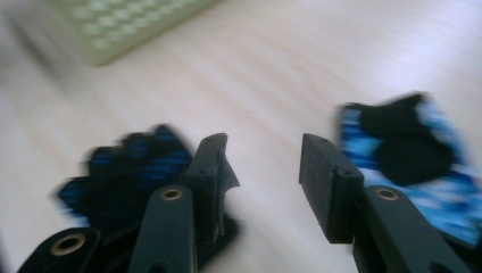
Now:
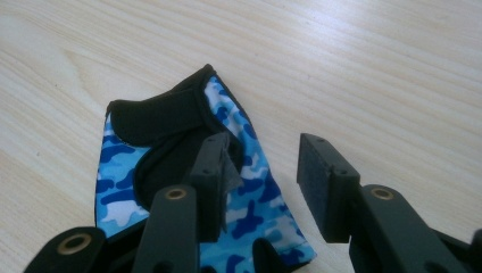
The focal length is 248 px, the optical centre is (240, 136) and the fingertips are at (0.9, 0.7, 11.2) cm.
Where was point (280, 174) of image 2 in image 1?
out of view
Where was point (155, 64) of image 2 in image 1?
[362, 84]
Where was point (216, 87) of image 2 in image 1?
[429, 107]
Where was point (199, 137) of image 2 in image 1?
[418, 140]
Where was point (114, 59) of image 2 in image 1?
[331, 75]
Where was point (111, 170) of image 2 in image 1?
[355, 147]
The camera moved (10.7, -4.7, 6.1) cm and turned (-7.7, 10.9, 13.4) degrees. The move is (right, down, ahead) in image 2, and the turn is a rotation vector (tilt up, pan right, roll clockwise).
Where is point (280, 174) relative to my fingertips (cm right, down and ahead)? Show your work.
Match in image 1: out of view, so can't triangulate
Depth by eye ≈ 13.4 cm
Right of the camera = (x - centre x) · depth / focal length = (280 - 240) · 13.4 / 248 = 2.2 cm
Down from the camera = (y - centre y) · depth / focal length = (174 - 136) · 13.4 / 248 = 2.1 cm
From the fingertips = (right, down, depth) - fingertips = (2.2, 2.1, 13.4) - (0.9, 0.7, 11.2) = (1.3, 1.4, 2.2) cm
Would the fingertips close on that exact spot? no
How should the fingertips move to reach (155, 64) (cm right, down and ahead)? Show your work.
Match in image 1: (362, 84)
Lens distortion: small
Corrected for the turn = (362, 84) rotated by (7.7, -10.9, -13.4) degrees = (294, 32)
Disparity in x = 294 - 155 = 139 px
Pixels from centre = 294 - 240 = 54 px
Depth = (focal length · move right - pixels from centre · move ahead) / disparity = (248 · 10.7 - 54 · 6.1) / 139 = (2653.6 - 329.4) / 139 = 2324.2 / 139 = 16.7 cm
Right of the camera = (x - centre x) · depth / focal length = (155 - 240) · 16.7 / 248 = -5.7 cm
Down from the camera = (y - centre y) · depth / focal length = (64 - 136) · 16.7 / 248 = -4.8 cm
From the fingertips = (right, down, depth) - fingertips = (-5.7, -4.8, 16.7) - (0.9, 0.7, 11.2) = (-6.6, -5.5, 5.5) cm
Would the fingertips close on that exact spot? no
